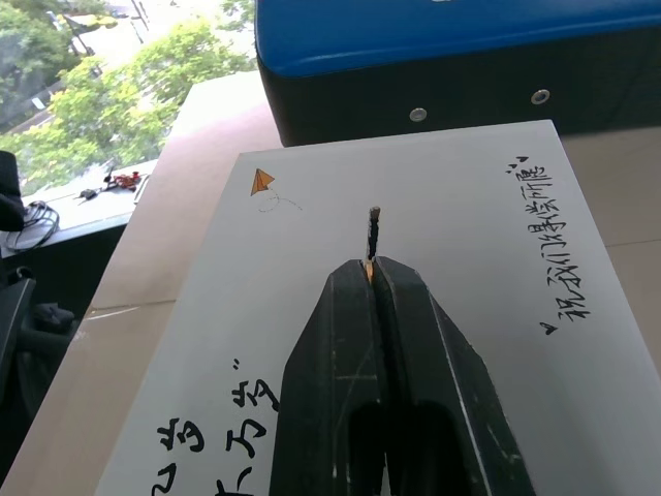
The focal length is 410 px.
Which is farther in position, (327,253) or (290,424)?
(327,253)

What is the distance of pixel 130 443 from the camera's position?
9.8 cm

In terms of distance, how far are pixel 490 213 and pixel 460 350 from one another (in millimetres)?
78

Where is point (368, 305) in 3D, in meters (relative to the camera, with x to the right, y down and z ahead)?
(0.007, 0.010, 0.073)

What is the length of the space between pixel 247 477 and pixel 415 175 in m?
0.111

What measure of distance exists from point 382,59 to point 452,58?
4.1cm

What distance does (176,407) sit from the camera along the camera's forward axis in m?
0.103

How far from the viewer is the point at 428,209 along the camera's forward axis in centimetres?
13.7

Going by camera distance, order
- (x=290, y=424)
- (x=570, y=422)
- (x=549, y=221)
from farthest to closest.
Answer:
(x=549, y=221) > (x=570, y=422) > (x=290, y=424)

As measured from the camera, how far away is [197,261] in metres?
0.140

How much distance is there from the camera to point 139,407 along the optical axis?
4.14 inches

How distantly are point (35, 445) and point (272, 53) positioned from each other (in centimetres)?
24.6

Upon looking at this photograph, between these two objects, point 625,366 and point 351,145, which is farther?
point 351,145

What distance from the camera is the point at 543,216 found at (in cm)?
12.7

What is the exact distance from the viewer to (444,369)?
0.061 m

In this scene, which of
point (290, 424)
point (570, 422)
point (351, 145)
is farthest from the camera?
point (351, 145)

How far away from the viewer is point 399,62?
0.781ft

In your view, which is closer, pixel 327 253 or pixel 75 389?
pixel 327 253

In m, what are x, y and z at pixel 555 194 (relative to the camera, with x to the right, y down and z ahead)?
(0.074, -0.018, 0.133)

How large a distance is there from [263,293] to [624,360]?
9.5 cm

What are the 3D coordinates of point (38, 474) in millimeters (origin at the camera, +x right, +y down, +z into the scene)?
(-132, 101, 180)

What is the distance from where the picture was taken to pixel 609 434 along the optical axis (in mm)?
86
